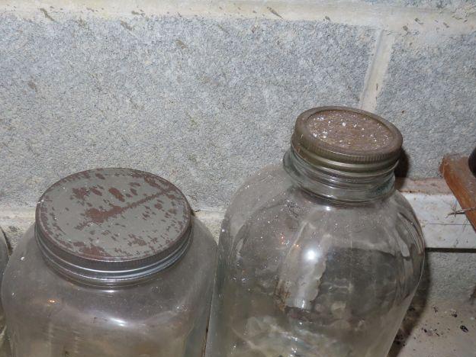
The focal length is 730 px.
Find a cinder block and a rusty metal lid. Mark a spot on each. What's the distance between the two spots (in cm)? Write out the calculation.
Cinder block: at (110, 97), depth ≈ 61.3 cm
Rusty metal lid: at (113, 224), depth ≈ 54.5 cm
Difference in the image plane ≈ 10.7 cm
Depth difference = 61.3 − 54.5 = 6.8 cm
Distance = √(difference in the image plane² + depth difference²) = √(10.7² + 6.8²) = 12.7 cm
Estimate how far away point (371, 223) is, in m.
0.57
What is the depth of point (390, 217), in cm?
57.1
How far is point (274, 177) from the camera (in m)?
0.60
